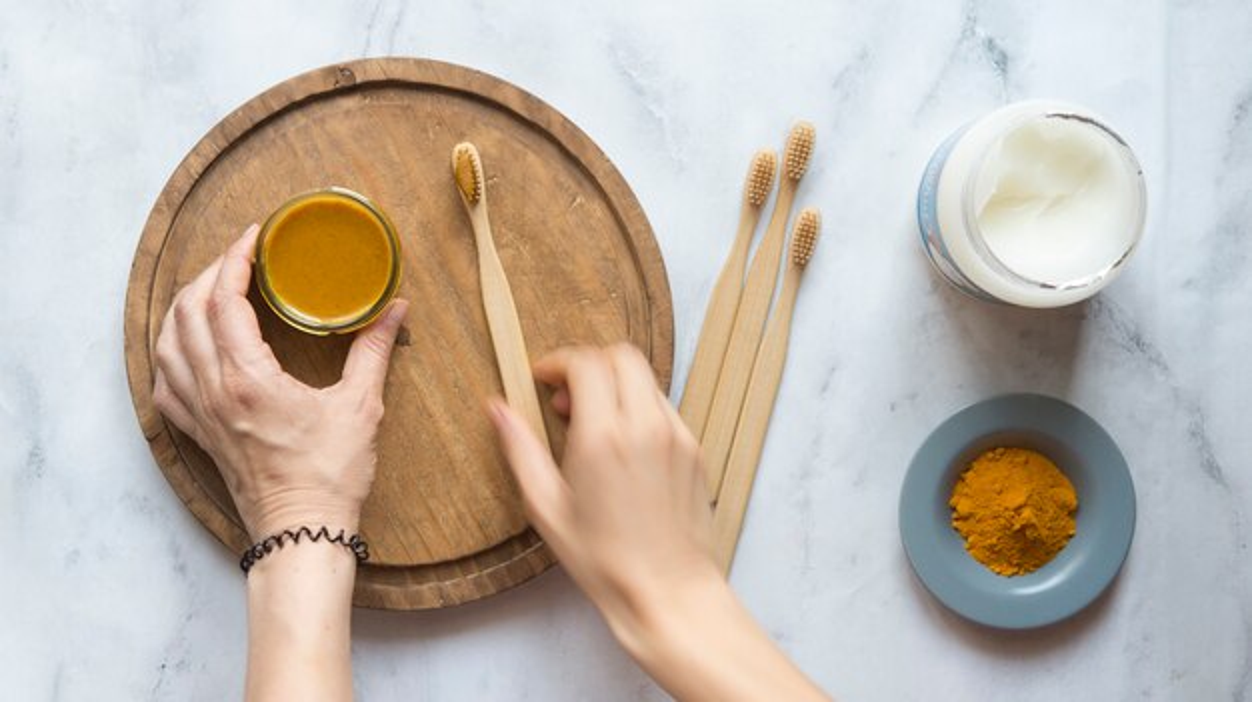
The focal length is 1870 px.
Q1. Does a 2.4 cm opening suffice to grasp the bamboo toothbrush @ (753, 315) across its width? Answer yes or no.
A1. yes

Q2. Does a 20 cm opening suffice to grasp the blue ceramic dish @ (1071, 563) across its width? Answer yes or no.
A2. yes

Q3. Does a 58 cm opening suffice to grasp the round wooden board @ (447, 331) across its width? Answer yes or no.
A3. yes

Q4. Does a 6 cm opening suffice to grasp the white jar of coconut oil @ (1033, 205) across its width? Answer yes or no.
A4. no

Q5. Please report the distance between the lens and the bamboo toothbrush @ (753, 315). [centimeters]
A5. The estimated depth of the bamboo toothbrush @ (753, 315) from the camera is 84.7 cm.

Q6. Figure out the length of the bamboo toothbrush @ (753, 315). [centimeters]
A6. Taking its longest dimension, the bamboo toothbrush @ (753, 315) measures about 17.4 cm.

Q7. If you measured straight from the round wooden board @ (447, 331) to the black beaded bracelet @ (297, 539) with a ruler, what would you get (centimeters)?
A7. Going straight from the round wooden board @ (447, 331) to the black beaded bracelet @ (297, 539) covers 11.2 cm.

